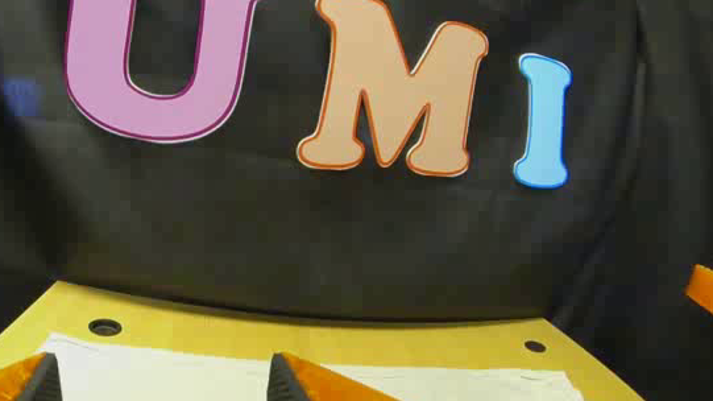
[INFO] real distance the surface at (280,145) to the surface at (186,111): 15cm
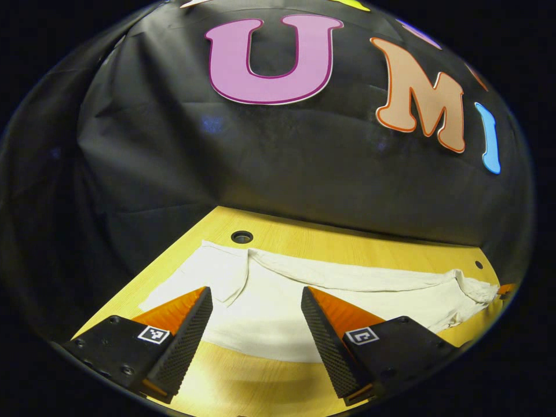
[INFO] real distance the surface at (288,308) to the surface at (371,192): 29cm
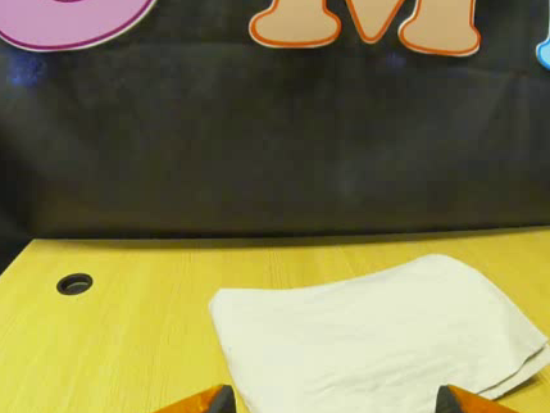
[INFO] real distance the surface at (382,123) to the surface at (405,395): 38cm
